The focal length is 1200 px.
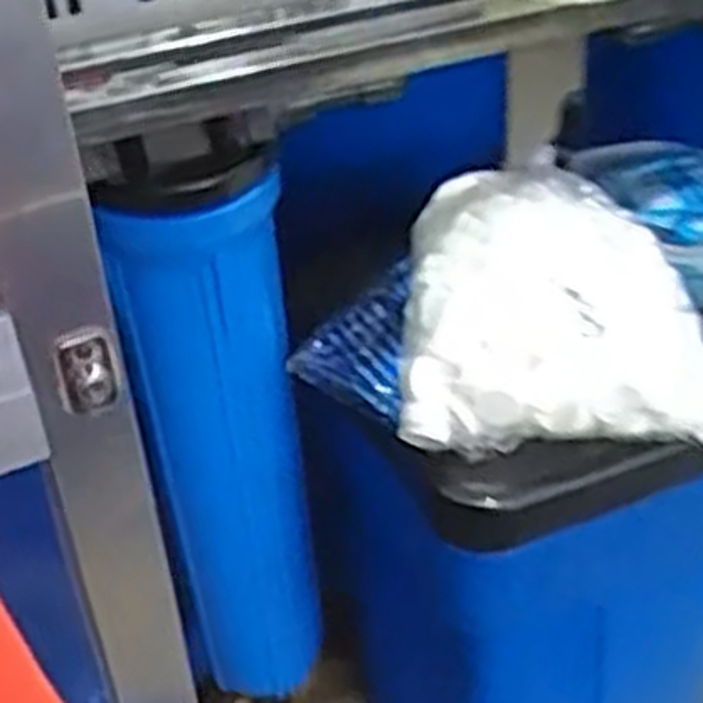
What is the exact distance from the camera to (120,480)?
2.239ft

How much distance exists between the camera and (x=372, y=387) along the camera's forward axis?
0.82m

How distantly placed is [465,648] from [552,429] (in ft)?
0.77

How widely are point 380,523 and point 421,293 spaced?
0.629 ft

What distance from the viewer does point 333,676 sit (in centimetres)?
155.3

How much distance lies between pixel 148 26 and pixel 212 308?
7.55 inches

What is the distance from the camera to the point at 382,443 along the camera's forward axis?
81.9 centimetres

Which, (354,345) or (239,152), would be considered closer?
(239,152)

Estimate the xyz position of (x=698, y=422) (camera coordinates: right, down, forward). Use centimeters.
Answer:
(22.5, 4.6, 76.8)

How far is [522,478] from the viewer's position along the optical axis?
30.65 inches

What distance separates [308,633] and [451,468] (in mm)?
339

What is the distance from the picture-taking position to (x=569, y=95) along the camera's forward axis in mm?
1450

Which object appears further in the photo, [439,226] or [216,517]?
[216,517]

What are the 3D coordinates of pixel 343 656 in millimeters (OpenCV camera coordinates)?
(-8, 385, 1544)

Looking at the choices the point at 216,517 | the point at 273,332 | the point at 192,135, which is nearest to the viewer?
the point at 192,135

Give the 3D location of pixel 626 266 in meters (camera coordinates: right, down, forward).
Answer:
(0.178, -0.055, 0.768)

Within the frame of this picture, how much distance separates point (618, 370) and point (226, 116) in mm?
290

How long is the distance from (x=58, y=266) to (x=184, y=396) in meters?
0.27

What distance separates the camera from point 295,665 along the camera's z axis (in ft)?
3.48

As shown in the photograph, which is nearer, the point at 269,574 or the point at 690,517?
the point at 690,517

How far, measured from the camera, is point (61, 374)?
0.62 m

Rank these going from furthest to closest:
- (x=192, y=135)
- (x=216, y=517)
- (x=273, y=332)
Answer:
(x=216, y=517)
(x=273, y=332)
(x=192, y=135)

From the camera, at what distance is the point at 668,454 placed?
780 mm
